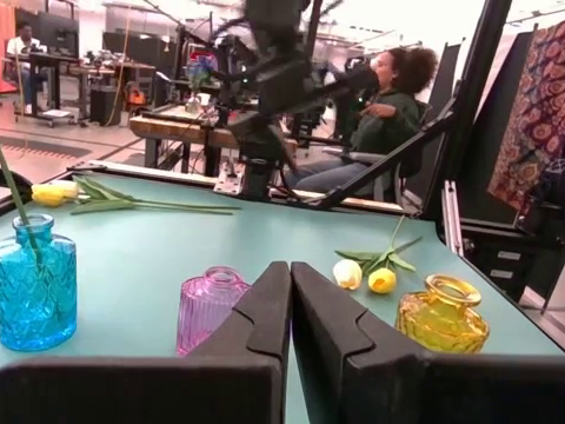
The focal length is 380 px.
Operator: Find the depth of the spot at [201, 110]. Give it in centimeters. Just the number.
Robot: 208.9
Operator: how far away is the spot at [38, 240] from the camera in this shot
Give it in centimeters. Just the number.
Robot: 30.1
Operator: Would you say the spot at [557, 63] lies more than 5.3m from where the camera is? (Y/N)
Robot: N
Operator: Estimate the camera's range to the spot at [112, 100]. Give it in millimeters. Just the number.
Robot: 5101
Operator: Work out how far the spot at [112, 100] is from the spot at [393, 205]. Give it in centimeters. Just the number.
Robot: 517.8
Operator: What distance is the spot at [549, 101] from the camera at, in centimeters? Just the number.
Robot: 279.2
